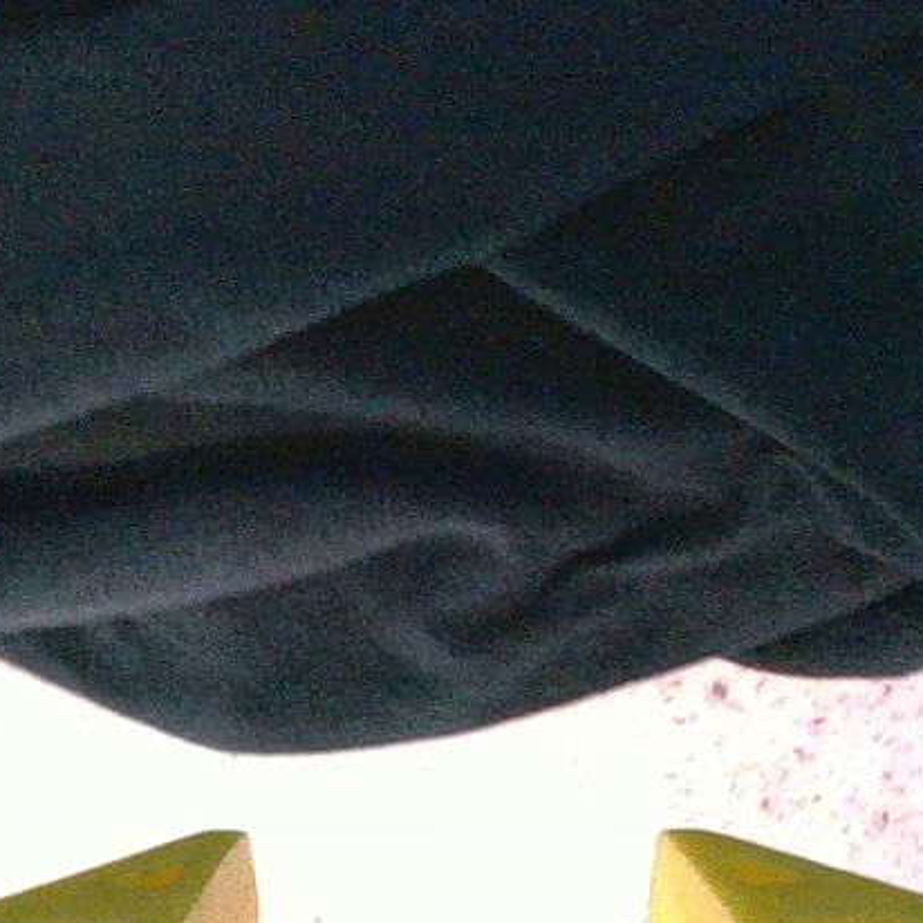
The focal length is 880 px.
Work out how far left or right the black cloth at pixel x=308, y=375 is from the claw. (Unit: mm)
Answer:
left: 23 millimetres
How far does the TCP still need to travel forward to reach the level of the black cloth (mm)?
Answer:
70 millimetres
